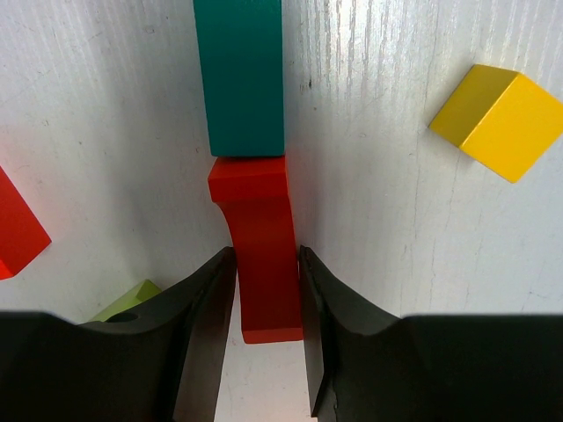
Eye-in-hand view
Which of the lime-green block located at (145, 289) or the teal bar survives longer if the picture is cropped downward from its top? the lime-green block
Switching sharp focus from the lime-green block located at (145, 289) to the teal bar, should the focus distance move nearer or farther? nearer
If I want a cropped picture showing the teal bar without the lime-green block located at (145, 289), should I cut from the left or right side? left
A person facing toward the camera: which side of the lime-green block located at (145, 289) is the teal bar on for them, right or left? left
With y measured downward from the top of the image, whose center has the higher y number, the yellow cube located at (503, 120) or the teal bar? the yellow cube
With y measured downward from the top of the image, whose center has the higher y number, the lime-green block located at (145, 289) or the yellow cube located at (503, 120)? the lime-green block
